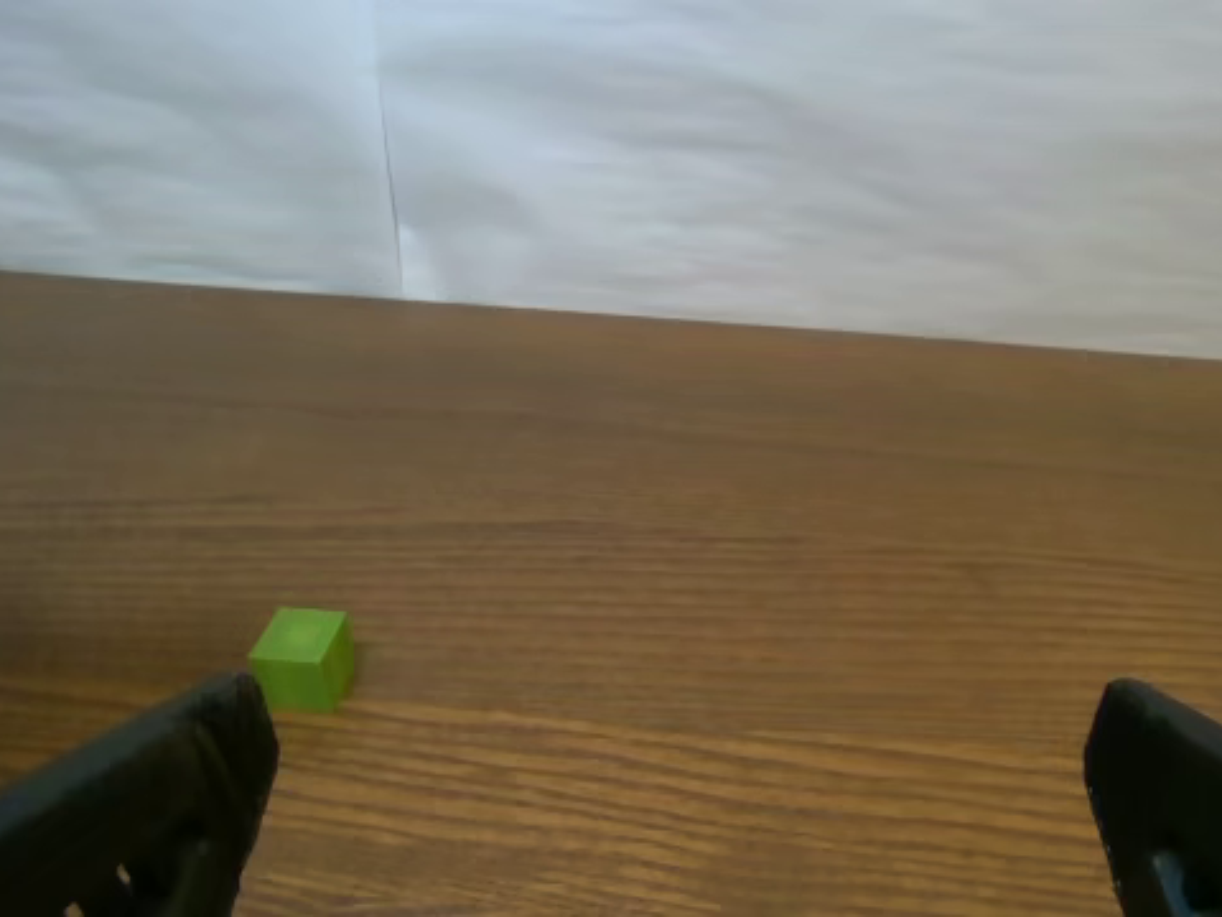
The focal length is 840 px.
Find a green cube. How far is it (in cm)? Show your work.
Position in the image: (304, 648)
Endpoints: (301, 610), (301, 709)
Apparent size = 709 - 610 = 99 px
Physical size ~ 3.7 cm
Distance = focal length * physical size / apparent size = 840 * 3.7 / 99 = 31.4 cm
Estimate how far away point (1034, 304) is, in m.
0.618
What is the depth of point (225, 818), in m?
0.089
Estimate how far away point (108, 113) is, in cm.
58.1
